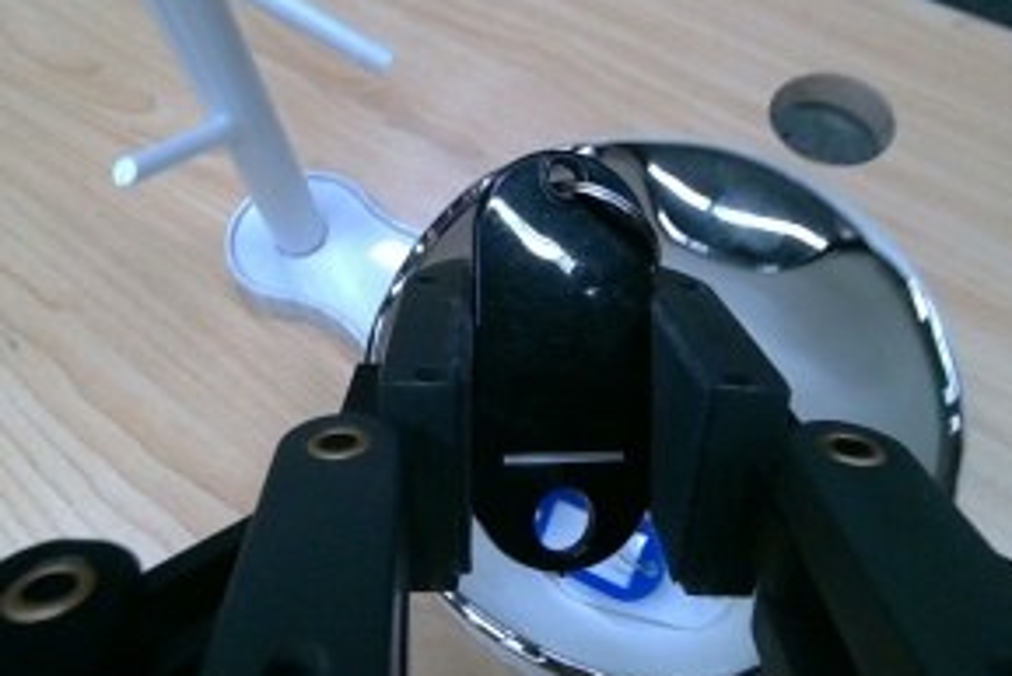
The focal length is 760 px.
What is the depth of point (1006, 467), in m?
0.240
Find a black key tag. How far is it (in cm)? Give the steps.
Location: (565, 236)
Opposite edges: (565, 152), (565, 569)
Apparent size = 569 − 152 = 417 px
Real size ≈ 5.5 cm
Depth = focal length × real size ÷ apparent size = 760 × 5.5 ÷ 417 = 10.0 cm
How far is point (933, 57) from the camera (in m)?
0.319
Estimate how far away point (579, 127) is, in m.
0.320
